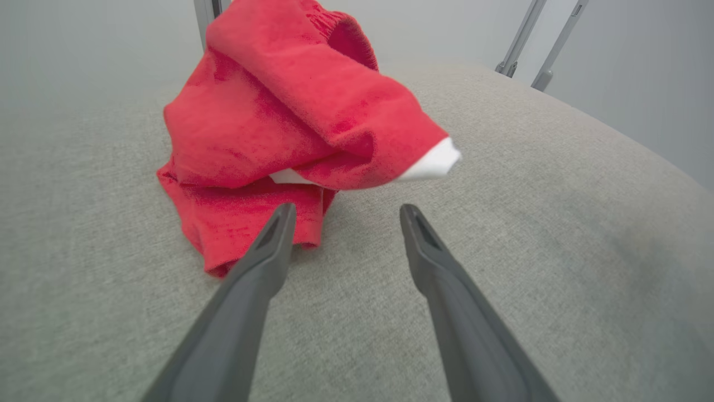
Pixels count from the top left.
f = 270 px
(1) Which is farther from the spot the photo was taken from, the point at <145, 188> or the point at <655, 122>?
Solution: The point at <655, 122>
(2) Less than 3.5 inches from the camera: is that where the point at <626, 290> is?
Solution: No
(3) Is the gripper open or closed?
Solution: Open
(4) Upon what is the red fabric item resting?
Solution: A grey, speckled surface
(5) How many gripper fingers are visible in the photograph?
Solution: Two
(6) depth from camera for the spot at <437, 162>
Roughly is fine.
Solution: 4 inches
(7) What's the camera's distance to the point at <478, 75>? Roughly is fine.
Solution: 17 inches
